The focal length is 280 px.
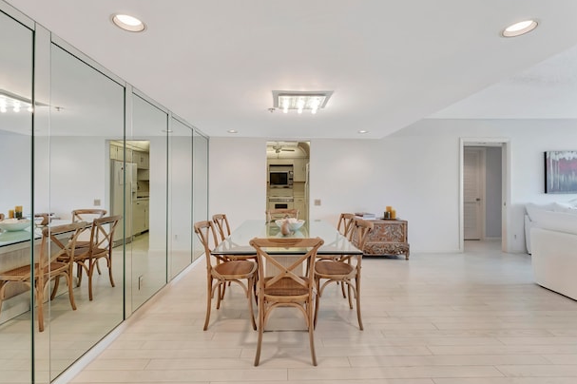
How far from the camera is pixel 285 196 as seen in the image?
7.64 metres

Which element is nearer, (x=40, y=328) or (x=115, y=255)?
(x=40, y=328)

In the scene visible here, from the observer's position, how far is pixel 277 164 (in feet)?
25.5

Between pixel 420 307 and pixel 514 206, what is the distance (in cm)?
397

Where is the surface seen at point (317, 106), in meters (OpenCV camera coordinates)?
(0.32, -0.93, 3.03)

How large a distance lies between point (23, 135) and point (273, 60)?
1.57 m

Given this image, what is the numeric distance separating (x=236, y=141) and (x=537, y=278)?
5.06m

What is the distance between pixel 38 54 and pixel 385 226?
4.80 meters

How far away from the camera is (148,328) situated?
2.48m

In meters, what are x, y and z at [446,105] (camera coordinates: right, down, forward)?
(1.81, -0.99, 3.19)

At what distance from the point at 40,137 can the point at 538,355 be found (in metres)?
3.74

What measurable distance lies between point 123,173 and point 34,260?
1.11m

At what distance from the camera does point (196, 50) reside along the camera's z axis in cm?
186

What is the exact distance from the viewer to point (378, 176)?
5.45m

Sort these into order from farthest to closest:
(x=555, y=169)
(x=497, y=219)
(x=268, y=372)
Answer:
(x=497, y=219) → (x=555, y=169) → (x=268, y=372)

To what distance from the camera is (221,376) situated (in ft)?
6.03

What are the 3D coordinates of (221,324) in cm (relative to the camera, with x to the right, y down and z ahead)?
(-63, 123, 255)

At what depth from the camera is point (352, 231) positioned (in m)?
3.26

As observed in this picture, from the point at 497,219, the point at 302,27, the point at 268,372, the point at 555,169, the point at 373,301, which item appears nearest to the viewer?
the point at 302,27

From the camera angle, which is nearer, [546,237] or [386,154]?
[546,237]

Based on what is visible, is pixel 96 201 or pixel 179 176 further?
pixel 179 176

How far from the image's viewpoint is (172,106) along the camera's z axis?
323 centimetres

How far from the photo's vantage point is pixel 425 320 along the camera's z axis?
2.62 m
